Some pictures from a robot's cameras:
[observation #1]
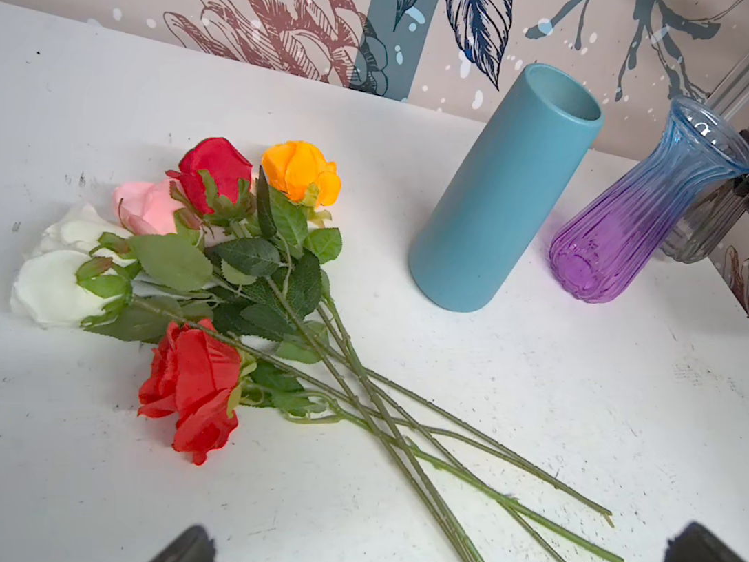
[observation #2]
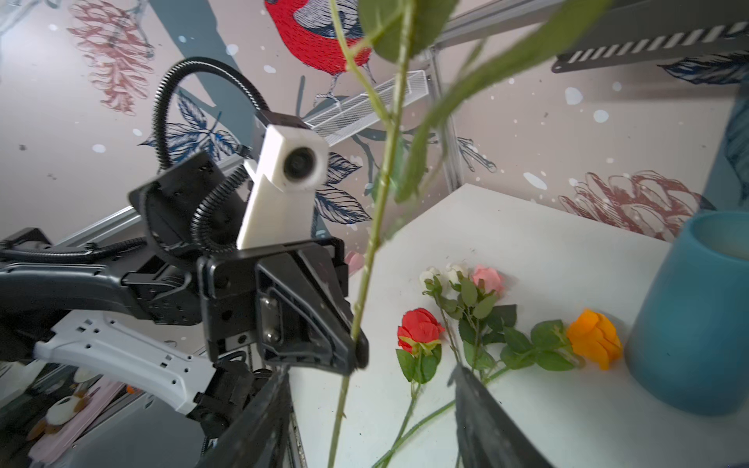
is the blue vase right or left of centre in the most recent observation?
right
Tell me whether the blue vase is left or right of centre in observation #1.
right
